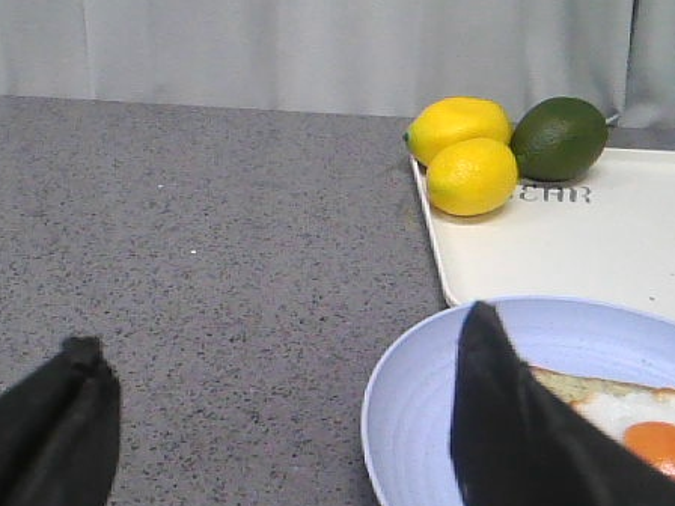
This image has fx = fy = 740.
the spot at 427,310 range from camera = 45.8 centimetres
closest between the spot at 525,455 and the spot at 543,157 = The spot at 525,455
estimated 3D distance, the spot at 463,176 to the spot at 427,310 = 12.0 centimetres
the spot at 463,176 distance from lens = 53.0 centimetres
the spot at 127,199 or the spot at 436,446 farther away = The spot at 127,199
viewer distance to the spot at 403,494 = 32.2 centimetres
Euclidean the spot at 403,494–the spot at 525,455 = 24.3 centimetres
